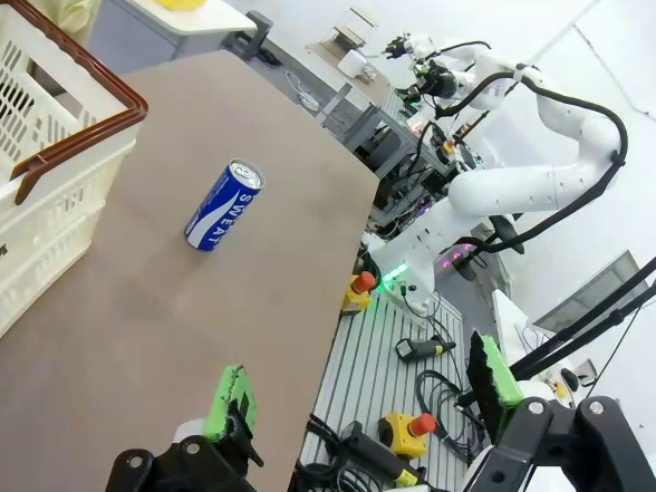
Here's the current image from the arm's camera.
distance from camera to the basket located at <48, 154> (cm)? No need to be exact. Reply in plain English.
Answer: The depth is 22 cm.
How far is it from the basket located at <48, 154> over to the can located at <222, 205> (cm)? No need to be exact. Reply in plain English.
Answer: Estimated: 28 cm.
distance camera the can located at <222, 205>
(Unit: cm) No need to be exact. Reply in plain English.
Answer: It's roughly 49 cm from the lens.
Which one is more distant from the lens: the spot at <594, 174> or the spot at <307, 331>? Reply in plain English.
Answer: Farther: the spot at <594, 174>
Estimate how far from the lens the spot at <58, 239> is. (Unit: cm) No need to be exact. Reply in plain English.
Answer: Close to 31 cm.
How big is the depth gap between the spot at <97, 287> and the spot at <497, 427> (cm)? No need to be exact. Reply in plain English.
Answer: 30 cm.
Is the camera more than 130 cm away from the spot at <505, 134>? Answer yes or no.
Answer: Yes.
